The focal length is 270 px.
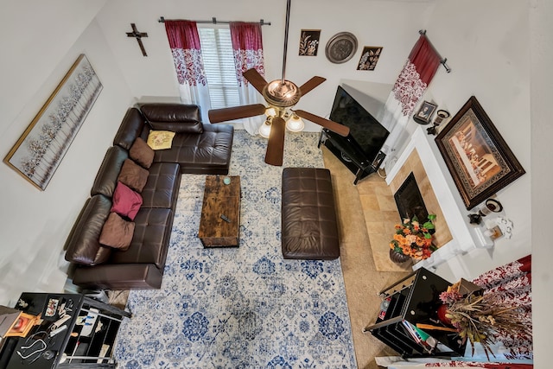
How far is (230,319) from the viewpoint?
3277 mm

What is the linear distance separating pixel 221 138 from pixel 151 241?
6.49 feet

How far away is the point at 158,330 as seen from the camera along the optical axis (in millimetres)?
3176

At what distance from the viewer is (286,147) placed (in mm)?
4949

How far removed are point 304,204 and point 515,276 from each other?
2348 mm

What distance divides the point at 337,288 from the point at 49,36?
4.03m

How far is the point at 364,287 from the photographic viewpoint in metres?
3.57

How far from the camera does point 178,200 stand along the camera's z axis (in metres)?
4.21

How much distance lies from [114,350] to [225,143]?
310cm

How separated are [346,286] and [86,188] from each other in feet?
11.8

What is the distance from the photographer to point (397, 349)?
2998 millimetres

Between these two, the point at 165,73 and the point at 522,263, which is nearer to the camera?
the point at 522,263

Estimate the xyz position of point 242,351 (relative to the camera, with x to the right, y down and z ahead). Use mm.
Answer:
(-393, 1922, 3090)

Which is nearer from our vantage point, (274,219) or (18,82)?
(18,82)

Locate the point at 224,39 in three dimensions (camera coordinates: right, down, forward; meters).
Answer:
(-0.75, -2.09, 3.87)

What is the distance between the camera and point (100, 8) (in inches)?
120

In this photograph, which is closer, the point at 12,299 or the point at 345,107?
the point at 12,299

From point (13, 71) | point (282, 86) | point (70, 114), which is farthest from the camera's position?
point (70, 114)

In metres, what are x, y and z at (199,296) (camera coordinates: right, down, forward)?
(-0.98, 1.43, 3.41)

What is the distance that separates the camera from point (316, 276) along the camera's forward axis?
11.8 feet

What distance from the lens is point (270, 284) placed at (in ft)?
11.6

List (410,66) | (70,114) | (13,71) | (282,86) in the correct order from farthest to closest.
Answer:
(410,66), (70,114), (13,71), (282,86)

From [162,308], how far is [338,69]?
4158mm
